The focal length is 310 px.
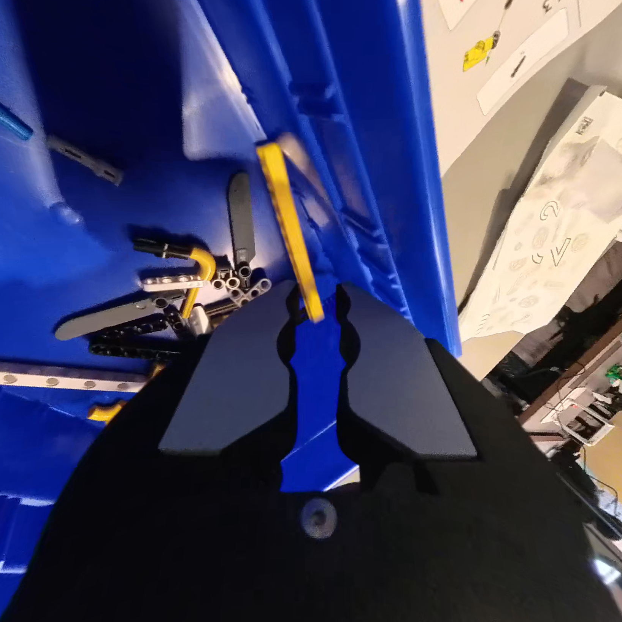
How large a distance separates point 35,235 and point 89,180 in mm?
33

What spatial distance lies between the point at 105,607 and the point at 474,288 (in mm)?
313

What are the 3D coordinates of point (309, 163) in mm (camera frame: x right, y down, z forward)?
(0, -58, 120)

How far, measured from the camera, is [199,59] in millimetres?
119

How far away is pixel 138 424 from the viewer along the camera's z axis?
0.069 meters

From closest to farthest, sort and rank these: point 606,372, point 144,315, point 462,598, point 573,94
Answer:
point 462,598
point 144,315
point 573,94
point 606,372

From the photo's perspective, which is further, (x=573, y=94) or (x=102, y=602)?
(x=573, y=94)

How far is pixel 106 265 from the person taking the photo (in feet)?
0.488

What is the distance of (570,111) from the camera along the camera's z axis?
215mm

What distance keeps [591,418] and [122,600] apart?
2.152 m

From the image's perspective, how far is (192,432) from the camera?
6.8 cm

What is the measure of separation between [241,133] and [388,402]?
0.132 m

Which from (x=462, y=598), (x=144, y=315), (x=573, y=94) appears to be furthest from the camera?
(x=573, y=94)

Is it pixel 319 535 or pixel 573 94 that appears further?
pixel 573 94

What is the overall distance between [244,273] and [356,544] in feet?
0.486

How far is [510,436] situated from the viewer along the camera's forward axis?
0.067 m

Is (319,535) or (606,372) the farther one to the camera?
(606,372)

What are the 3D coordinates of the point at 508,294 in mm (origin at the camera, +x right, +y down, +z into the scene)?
(197, -17, 300)

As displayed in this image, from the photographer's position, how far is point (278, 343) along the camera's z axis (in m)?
0.094

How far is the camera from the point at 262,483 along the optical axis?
0.510ft

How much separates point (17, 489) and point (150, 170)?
155 mm

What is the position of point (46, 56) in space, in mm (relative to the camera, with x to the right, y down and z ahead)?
(-88, -85, 103)

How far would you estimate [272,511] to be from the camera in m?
0.051
